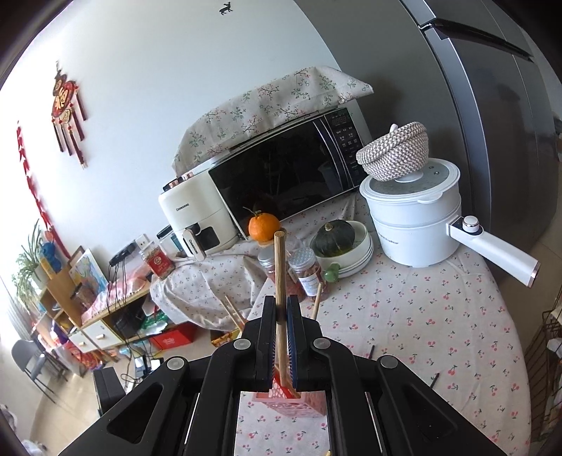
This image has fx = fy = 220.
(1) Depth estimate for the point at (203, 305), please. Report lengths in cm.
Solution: 77.2 centimeters
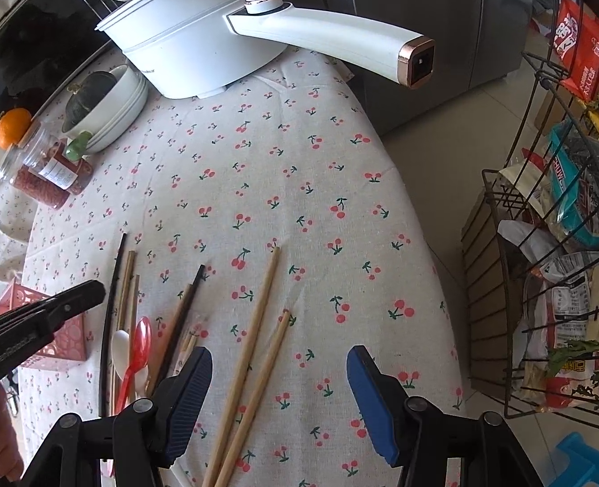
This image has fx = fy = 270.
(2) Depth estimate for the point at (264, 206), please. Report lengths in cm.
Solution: 22.7 centimeters
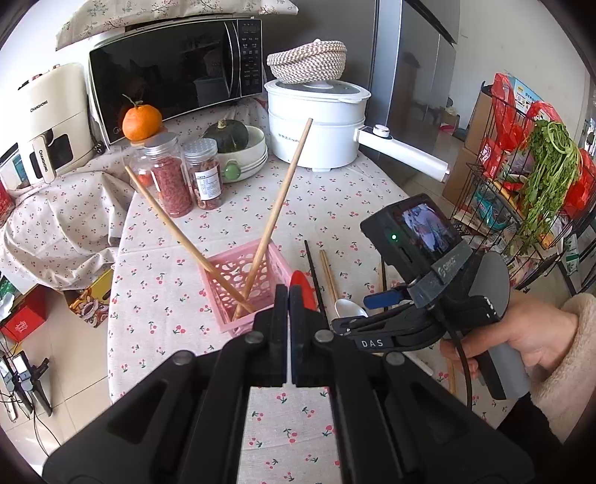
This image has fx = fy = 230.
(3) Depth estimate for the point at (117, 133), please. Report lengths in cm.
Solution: 37.7 centimeters
